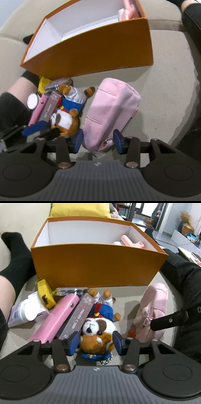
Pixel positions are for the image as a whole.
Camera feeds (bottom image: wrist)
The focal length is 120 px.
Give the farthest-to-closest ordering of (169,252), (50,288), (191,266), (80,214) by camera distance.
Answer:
(80,214) > (169,252) > (191,266) > (50,288)

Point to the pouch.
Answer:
(153, 311)

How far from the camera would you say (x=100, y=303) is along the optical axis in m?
0.180

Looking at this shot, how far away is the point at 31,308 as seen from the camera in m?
0.174

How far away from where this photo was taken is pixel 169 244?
180.1cm

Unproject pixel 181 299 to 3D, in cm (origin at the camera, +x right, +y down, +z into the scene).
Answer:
(27.6, -1.5, 32.0)

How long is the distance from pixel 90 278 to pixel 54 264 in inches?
3.07

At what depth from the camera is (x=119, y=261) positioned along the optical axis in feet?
0.688

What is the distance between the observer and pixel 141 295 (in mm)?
278

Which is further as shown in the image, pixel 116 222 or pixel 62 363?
pixel 116 222

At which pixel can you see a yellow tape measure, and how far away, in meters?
(45, 294), 0.185 meters

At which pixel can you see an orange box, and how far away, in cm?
(96,265), 20.5 cm

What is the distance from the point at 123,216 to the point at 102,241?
219.5cm

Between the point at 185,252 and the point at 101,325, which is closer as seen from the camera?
the point at 101,325

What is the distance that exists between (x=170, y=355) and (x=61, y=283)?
0.714 feet

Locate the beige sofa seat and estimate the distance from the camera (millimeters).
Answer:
(126, 295), 269 millimeters

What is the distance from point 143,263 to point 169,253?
0.834ft

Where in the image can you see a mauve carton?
[79,314]

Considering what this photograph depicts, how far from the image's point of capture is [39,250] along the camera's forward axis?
15.0 cm

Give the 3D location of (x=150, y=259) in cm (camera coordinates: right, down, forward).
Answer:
(10.6, -9.4, 21.7)

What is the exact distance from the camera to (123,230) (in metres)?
0.339

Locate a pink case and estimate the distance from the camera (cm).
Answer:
(55,320), 14.4 cm

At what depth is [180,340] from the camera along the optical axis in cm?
21.6
